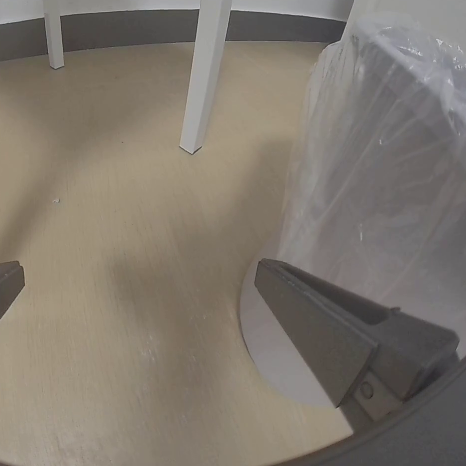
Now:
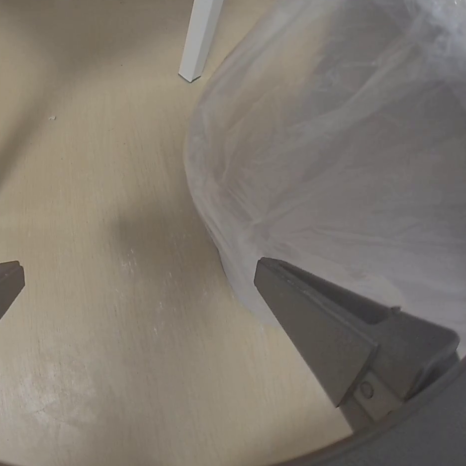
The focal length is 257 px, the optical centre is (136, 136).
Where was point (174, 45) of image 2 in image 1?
[172, 117]
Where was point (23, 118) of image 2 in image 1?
[25, 201]
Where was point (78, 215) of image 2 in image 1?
[90, 304]
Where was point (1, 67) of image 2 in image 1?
[1, 147]
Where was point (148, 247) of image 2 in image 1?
[167, 332]
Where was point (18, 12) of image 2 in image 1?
[16, 89]
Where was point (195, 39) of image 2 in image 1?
[194, 112]
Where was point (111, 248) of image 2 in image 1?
[128, 336]
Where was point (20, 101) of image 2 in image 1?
[22, 182]
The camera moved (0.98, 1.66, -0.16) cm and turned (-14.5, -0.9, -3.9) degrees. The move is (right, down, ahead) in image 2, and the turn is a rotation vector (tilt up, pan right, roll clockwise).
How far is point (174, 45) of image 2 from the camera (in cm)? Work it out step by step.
Match in image 1: (172, 117)
Lens distortion: small
With the camera's turn undone = (172, 117) rotated by (14.5, 0.9, 3.9) degrees = (182, 52)
Parallax in x = 182 - 174 = 8 px, too small to triangulate
Depth ~ 41.3 cm
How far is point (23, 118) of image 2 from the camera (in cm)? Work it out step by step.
Match in image 1: (25, 201)
Lens distortion: too large to triangulate
Depth ~ 30.9 cm
